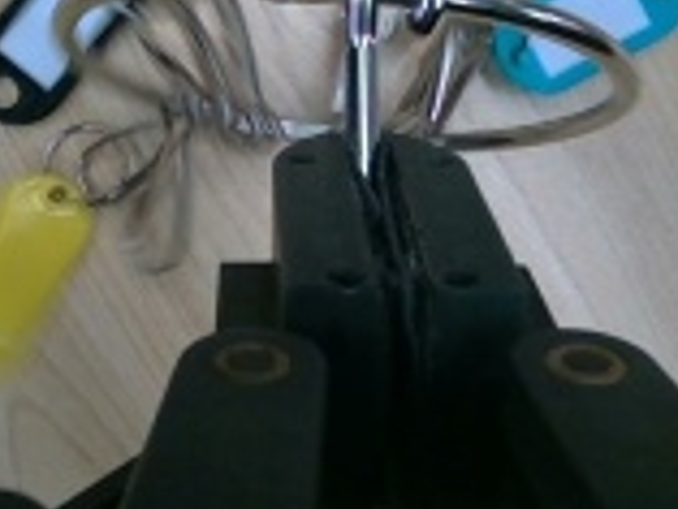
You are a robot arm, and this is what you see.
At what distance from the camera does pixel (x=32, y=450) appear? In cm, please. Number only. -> 20.2
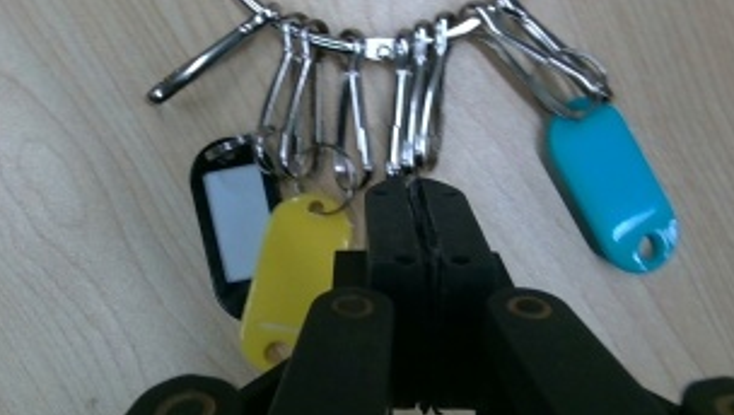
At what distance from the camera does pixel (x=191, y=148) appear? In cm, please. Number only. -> 13.1
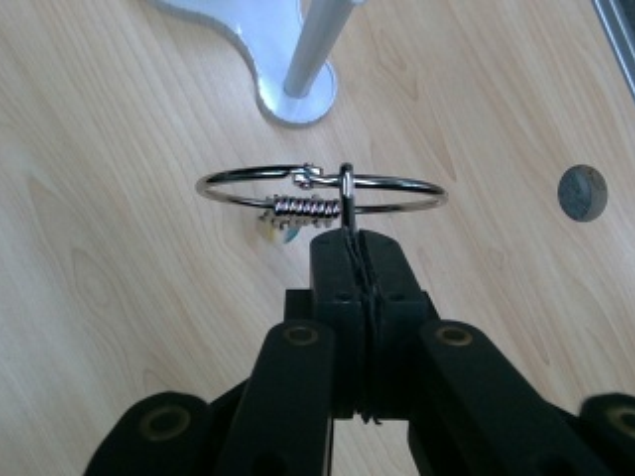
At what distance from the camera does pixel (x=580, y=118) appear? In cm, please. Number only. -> 37.0
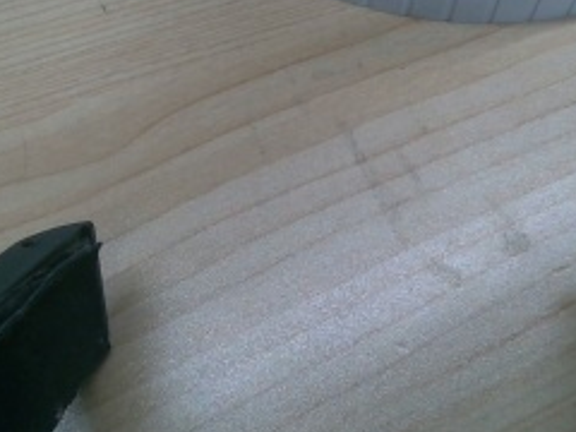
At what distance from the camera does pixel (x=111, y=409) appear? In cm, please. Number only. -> 9.9
